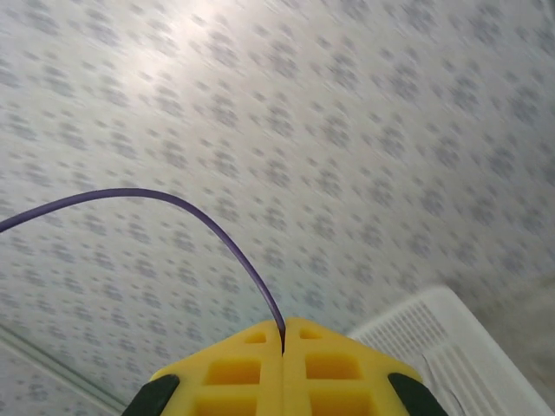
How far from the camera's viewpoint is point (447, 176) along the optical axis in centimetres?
53.5

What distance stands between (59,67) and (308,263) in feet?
1.70

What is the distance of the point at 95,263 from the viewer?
2.269ft

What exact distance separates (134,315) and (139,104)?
0.48m

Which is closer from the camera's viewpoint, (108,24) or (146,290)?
(108,24)

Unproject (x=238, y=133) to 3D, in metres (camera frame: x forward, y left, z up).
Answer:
(0.532, 0.064, 0.117)

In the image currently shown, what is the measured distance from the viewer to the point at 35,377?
2.689 feet

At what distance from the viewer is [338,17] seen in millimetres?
442

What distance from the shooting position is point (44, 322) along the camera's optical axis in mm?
801

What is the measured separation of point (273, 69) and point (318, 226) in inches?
10.69

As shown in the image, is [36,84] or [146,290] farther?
[146,290]

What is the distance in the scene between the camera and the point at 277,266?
654 mm

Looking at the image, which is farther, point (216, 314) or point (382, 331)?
point (216, 314)

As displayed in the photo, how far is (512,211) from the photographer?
1.823ft

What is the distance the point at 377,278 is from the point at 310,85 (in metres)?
0.38

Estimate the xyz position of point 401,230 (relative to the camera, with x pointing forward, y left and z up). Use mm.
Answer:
(591, -214, -39)

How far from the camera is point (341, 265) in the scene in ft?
2.10

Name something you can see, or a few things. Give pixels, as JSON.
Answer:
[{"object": "purplish cable", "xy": [173, 201]}]
